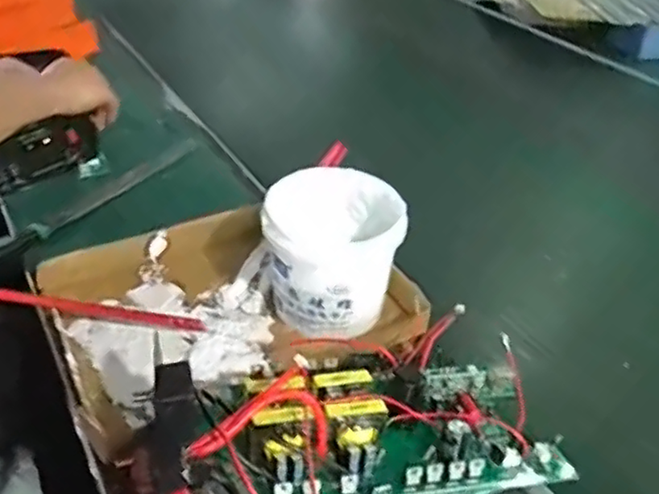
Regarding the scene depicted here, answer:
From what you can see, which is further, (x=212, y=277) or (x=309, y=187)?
(x=212, y=277)

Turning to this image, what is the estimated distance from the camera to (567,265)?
4.668 feet

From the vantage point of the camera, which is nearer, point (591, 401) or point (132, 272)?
point (132, 272)

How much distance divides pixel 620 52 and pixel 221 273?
99.4cm

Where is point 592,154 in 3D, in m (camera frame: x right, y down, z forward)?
(0.567, -0.201, 1.376)

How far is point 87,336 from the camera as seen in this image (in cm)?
58.7

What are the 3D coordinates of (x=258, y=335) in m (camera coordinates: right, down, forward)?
(-0.066, 0.083, 0.591)

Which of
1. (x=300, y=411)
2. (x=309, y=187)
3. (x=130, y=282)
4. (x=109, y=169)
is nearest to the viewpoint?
(x=300, y=411)

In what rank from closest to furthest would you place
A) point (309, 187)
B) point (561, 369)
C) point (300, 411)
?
point (300, 411), point (309, 187), point (561, 369)

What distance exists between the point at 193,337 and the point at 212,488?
207 mm

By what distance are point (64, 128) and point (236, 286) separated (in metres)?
0.327

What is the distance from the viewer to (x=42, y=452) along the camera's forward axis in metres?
1.150

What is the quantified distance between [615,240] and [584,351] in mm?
248

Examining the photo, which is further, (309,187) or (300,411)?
(309,187)

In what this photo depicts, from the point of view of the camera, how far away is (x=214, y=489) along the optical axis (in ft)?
1.280

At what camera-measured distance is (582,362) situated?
139.2 centimetres

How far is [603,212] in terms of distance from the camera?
1.369 metres

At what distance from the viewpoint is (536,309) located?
4.760ft

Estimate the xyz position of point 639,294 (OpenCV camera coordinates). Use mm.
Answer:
(640, 97, 1318)

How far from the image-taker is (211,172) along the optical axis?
80.8 cm

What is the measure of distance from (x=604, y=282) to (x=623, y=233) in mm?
111

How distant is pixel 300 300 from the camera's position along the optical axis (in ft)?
1.860

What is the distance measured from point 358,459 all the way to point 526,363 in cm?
115.0
